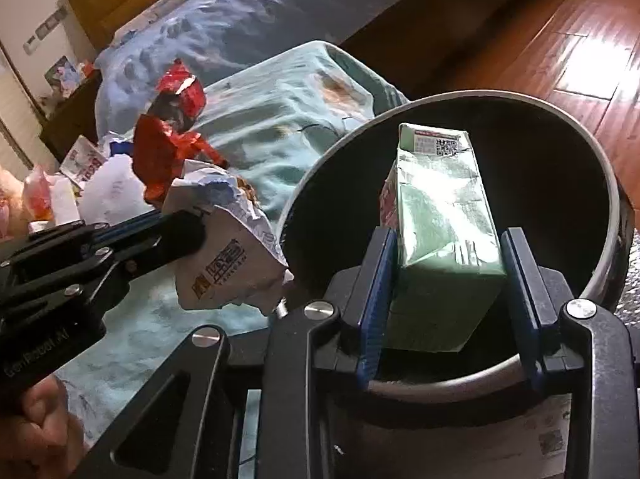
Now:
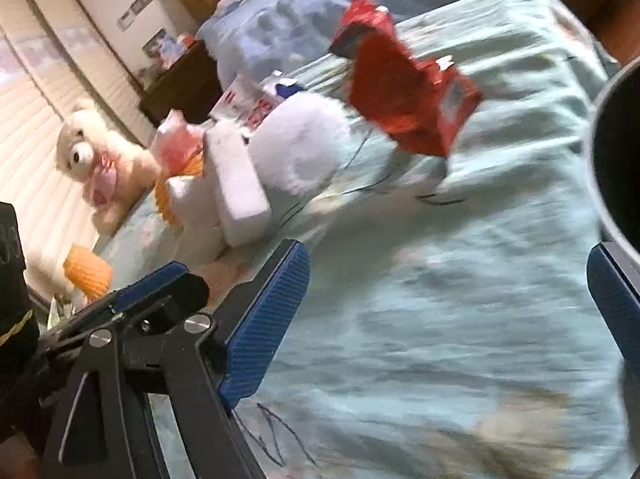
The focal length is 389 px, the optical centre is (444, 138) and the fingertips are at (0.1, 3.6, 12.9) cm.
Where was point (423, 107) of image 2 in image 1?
[172, 178]
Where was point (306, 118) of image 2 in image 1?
[115, 179]
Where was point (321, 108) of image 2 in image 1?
[125, 171]
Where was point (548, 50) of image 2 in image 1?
[285, 121]
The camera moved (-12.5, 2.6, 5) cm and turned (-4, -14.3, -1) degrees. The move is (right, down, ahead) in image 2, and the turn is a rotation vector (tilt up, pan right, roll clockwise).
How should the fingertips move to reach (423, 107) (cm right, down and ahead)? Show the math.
In image 1: (172, 178)
Lens distortion: too large to triangulate
Depth by eye ≈ 22.2 cm
Right of the camera = (x - centre x) × depth / focal length = (423 - 444) × 22.2 / 389 = -1.2 cm
Down from the camera = (y - centre y) × depth / focal length = (107 - 138) × 22.2 / 389 = -1.8 cm
Offset = (right, down, depth) - fingertips = (-1.2, -1.8, 22.2) - (0.1, 3.6, 12.9) = (-1.3, -5.4, 9.3) cm
Between the fingers? no
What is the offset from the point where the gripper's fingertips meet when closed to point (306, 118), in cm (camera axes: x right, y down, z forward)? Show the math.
In image 1: (115, 179)
Lens distortion: too large to triangulate
Depth by eye ≈ 26.6 cm
Right of the camera ≈ -9.9 cm
Down from the camera ≈ -1.5 cm
Offset = (right, down, depth) - fingertips = (-9.9, -1.5, 26.6) - (0.1, 3.6, 12.9) = (-10.0, -5.1, 13.7) cm
Between the fingers? no
